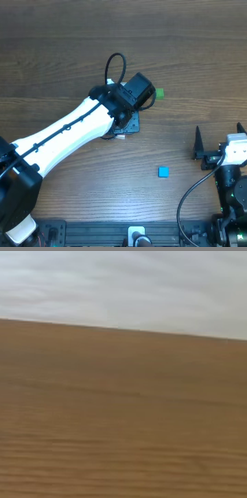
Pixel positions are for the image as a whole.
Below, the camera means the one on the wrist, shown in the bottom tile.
From the viewpoint of this photo, the surface at (151, 291) is 63.5 centimeters away.
Between the surface at (77, 485) and the surface at (147, 279), the nearer to the camera turns out to be the surface at (77, 485).
The distance from the camera to the surface at (187, 354) is 62.1 centimeters.
The actual distance between the surface at (187, 354) and the surface at (232, 377) is close to 6.7 centimeters.
